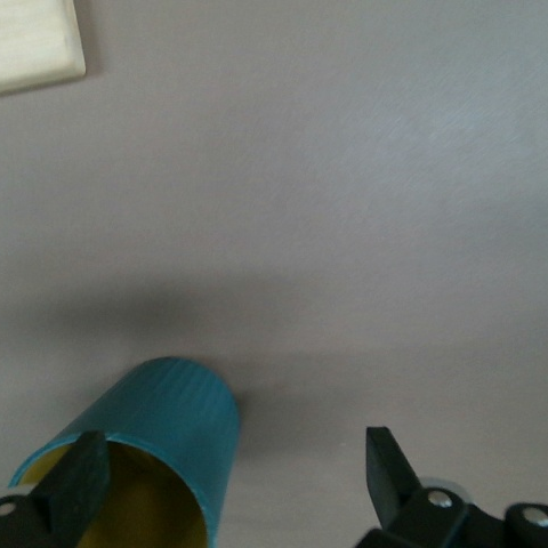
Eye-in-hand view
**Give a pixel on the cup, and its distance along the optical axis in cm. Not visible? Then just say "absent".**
x=178, y=425, 17.9 centimetres

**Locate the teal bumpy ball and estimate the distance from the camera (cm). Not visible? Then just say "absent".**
absent

